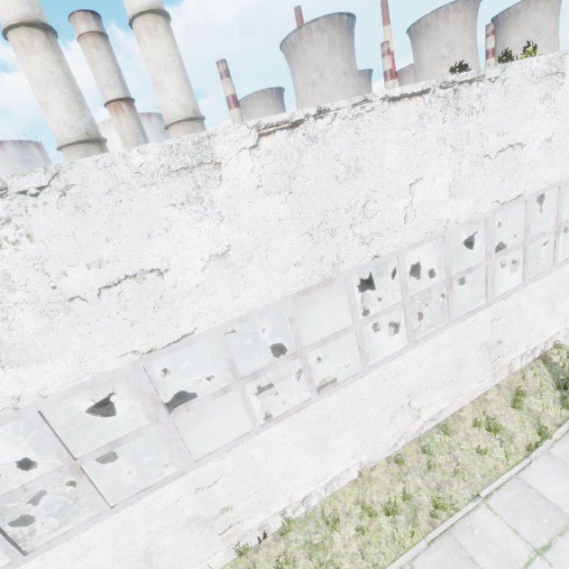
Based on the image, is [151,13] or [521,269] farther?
[151,13]

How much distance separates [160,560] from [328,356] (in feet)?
25.1

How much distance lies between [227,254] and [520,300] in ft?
26.7

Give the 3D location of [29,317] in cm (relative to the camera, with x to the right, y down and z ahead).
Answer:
(-333, 43, 377)

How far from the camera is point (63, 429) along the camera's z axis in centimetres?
1165

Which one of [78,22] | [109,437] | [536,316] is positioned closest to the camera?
[536,316]

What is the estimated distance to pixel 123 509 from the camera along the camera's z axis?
4974 millimetres

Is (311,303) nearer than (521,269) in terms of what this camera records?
No

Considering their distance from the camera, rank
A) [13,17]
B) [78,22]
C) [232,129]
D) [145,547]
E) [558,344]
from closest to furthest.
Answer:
1. [232,129]
2. [145,547]
3. [558,344]
4. [13,17]
5. [78,22]

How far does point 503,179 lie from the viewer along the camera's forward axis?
6472mm

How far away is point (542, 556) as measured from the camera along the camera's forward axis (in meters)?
5.07

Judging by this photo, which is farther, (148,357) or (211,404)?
(211,404)

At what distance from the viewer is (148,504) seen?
5.12 m

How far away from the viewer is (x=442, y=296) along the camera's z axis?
525 inches

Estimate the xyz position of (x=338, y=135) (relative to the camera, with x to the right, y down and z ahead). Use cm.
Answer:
(89, -246, 475)

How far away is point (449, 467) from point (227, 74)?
97740 millimetres

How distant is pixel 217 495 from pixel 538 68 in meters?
10.9

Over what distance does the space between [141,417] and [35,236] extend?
8.38 meters

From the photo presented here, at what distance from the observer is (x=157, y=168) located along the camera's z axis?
389cm

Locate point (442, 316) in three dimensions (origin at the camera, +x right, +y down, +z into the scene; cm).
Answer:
(651, 133, 1192)

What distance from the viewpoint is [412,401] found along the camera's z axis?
720cm

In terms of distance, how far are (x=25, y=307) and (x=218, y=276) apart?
97.9 inches

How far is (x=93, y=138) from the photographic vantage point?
1849 cm
